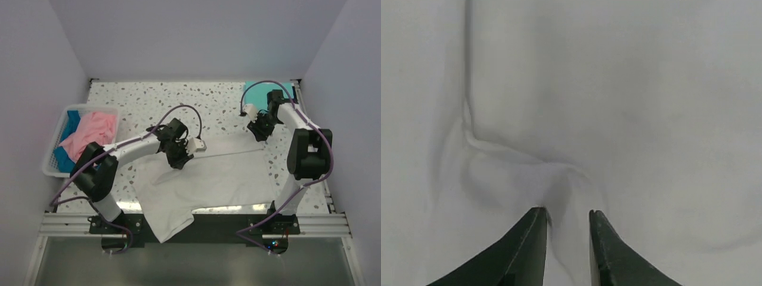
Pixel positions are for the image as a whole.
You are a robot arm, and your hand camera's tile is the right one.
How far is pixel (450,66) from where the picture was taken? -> Roughly 16.1 centimeters from the viewpoint.
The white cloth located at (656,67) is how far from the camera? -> I'd estimate 16.9 centimeters.
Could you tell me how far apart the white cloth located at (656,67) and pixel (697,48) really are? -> My estimate is 2.0 centimeters.
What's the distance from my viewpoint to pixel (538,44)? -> Maybe 16.1 centimeters.
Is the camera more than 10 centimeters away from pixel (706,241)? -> yes
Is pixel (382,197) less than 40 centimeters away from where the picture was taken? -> yes
